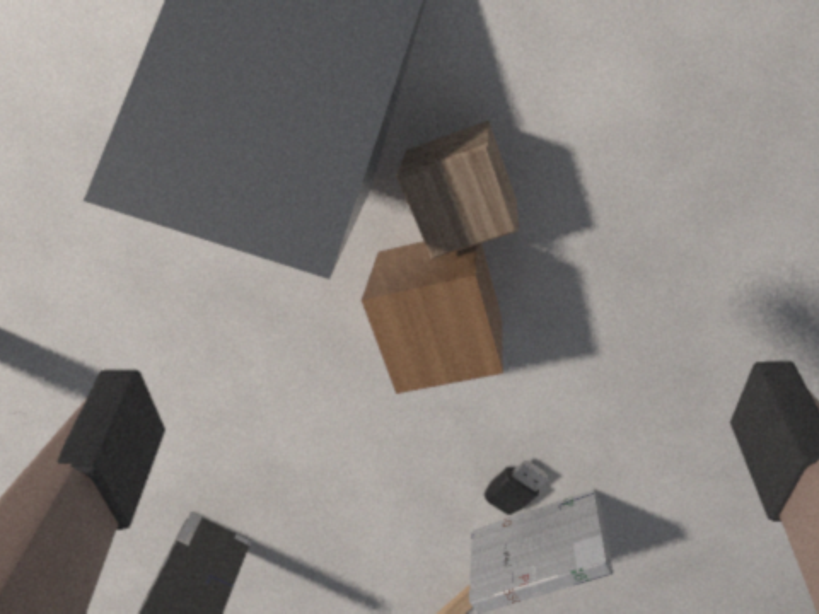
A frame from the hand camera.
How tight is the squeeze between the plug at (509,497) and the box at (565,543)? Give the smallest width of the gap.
about 0.7 centimetres
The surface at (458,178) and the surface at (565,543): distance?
about 17.2 centimetres
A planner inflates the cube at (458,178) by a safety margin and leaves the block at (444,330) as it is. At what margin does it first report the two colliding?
about 0.5 centimetres
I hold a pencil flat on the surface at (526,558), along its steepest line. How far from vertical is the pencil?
about 0 degrees
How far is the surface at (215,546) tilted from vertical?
about 0 degrees
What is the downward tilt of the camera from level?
about 60 degrees
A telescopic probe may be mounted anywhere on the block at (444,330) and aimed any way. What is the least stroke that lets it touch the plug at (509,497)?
about 7.1 centimetres
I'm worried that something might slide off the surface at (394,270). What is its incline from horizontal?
about 90 degrees
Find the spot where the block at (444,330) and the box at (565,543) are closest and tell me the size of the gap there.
about 10.0 centimetres
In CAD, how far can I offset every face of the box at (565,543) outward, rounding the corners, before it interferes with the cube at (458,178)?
about 14.5 centimetres
